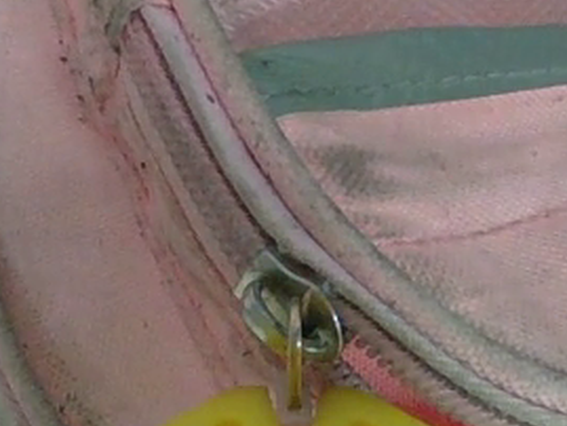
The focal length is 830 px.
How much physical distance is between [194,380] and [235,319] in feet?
0.082

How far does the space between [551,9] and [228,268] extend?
0.256 feet

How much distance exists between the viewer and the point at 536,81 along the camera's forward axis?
0.372 ft

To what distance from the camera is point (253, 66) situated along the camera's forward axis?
0.097 metres

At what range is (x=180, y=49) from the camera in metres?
0.096

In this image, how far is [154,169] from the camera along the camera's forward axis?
107mm

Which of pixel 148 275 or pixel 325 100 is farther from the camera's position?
pixel 148 275

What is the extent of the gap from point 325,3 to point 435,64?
1.7 centimetres

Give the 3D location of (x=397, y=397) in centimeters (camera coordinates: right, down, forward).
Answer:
(1.2, 2.0, 9.1)

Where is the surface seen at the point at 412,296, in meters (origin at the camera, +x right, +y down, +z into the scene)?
(0.013, 0.009, 0.088)

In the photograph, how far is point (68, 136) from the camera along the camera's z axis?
0.128 meters

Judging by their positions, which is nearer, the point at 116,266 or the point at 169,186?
the point at 169,186

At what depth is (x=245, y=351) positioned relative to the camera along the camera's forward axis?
0.106 m

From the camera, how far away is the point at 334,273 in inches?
3.43

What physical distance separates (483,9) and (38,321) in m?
0.083

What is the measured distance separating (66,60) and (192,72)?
1.67 inches

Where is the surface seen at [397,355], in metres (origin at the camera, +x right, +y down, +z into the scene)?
(0.012, 0.015, 0.089)

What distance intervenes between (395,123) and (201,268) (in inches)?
1.21

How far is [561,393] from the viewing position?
0.092 metres

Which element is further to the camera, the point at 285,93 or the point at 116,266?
the point at 116,266

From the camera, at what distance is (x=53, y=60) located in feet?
0.425
